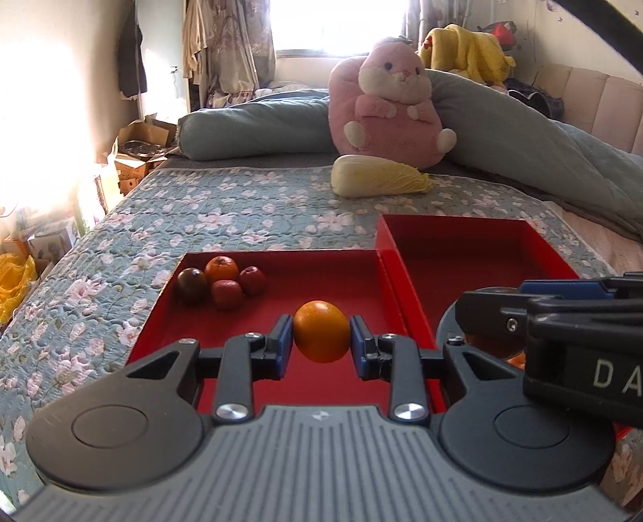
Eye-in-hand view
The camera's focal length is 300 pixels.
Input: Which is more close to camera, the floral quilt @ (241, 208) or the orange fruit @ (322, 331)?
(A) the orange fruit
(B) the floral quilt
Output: (A) the orange fruit
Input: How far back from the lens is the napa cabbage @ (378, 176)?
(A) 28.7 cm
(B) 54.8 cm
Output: (B) 54.8 cm
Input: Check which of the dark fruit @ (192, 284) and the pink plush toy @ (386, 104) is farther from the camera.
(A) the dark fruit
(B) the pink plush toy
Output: (B) the pink plush toy
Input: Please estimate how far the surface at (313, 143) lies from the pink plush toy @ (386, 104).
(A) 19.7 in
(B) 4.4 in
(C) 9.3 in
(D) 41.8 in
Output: (C) 9.3 in
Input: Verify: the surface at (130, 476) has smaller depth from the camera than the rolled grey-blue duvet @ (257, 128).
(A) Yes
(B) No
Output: (A) Yes
